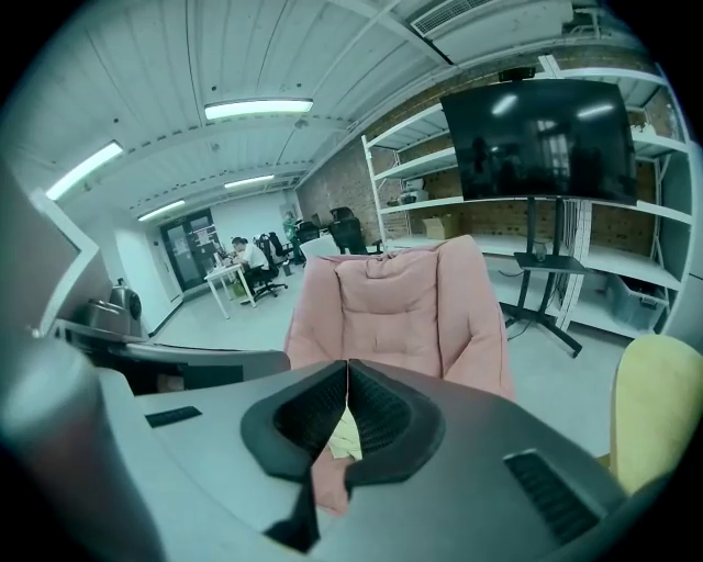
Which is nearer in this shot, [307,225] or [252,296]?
[252,296]

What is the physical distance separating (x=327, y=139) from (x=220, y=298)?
4460mm

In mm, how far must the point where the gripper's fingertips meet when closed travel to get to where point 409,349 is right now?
494

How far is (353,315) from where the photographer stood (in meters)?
0.604

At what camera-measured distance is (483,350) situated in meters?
0.320

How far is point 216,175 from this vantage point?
2.891 meters

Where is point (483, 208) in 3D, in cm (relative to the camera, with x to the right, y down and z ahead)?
(150.0, -77.6, 148.2)

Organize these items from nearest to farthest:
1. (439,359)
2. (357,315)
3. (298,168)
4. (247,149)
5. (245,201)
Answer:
(439,359), (357,315), (247,149), (298,168), (245,201)

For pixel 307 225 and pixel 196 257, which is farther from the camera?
pixel 196 257

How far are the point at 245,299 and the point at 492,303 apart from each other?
3.471 metres

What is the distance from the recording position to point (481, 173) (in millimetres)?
760

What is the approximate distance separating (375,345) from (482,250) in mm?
1290

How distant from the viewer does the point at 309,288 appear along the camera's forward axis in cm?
60.0

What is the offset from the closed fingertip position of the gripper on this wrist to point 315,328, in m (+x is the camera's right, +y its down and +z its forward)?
(-0.110, 0.125, 0.445)

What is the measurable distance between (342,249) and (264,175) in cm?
334.0

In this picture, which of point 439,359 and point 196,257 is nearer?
point 439,359

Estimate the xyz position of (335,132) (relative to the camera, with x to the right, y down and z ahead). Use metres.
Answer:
(-0.266, -2.723, 2.526)

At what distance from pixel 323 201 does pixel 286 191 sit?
1803 millimetres

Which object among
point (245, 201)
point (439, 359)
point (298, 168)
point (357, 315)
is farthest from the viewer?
point (245, 201)

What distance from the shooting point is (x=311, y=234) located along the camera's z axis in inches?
140.68

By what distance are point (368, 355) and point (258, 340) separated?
5.458 feet

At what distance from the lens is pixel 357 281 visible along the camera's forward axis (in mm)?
591

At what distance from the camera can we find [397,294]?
1.799ft

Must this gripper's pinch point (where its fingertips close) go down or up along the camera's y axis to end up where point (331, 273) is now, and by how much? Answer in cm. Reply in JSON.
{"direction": "up", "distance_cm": 6.6}

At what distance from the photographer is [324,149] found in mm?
3285

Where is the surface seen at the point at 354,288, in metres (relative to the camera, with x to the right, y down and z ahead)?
(0.016, 0.039, 0.595)

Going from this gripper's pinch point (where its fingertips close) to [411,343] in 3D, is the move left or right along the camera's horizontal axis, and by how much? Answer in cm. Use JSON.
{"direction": "right", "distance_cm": 21.3}
